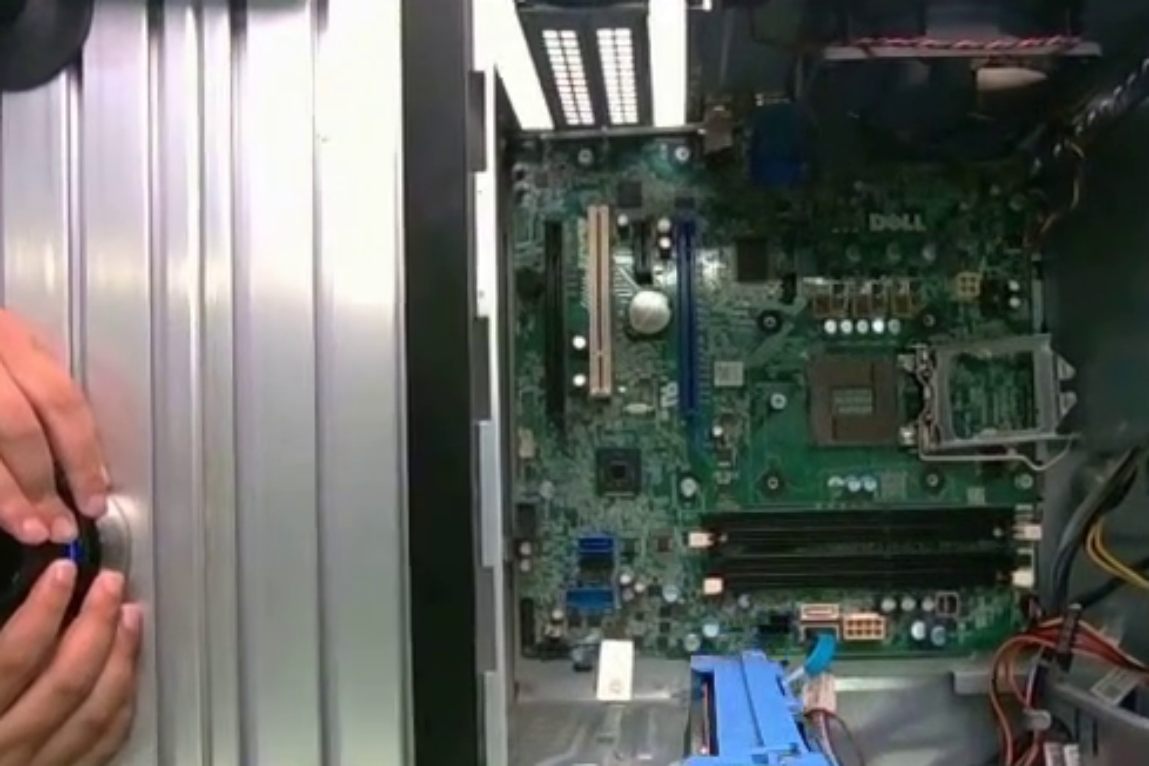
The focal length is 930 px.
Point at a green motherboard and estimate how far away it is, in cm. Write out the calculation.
Pixel: (788, 398)
Opposite edges: (781, 189), (784, 652)
Span in the image = √((784 − 781)² + (652 − 189)²) = 463 px
Real span ≈ 21.7 cm
Distance = focal length × real span / span in the image = 930 × 21.7 / 463 = 43.6 cm
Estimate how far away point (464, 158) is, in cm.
27.8
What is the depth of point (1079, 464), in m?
0.446
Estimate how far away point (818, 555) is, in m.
0.428
